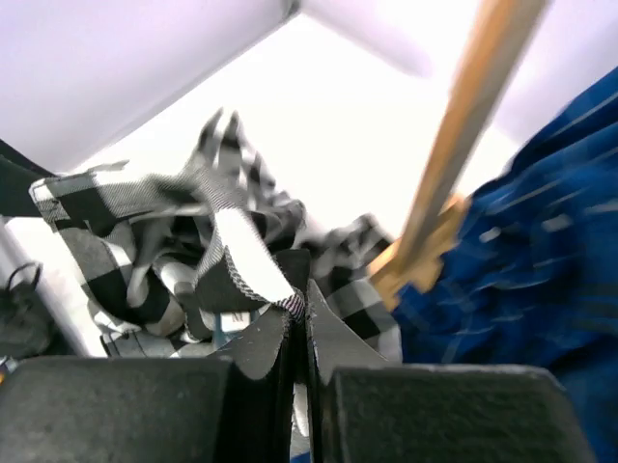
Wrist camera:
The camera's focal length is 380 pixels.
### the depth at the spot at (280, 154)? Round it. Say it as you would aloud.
sixty-five centimetres

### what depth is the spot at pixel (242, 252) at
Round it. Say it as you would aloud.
twelve centimetres

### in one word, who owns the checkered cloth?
unknown

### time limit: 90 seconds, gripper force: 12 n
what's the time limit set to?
90 seconds

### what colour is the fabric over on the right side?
dark blue

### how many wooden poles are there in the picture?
there's one wooden pole.

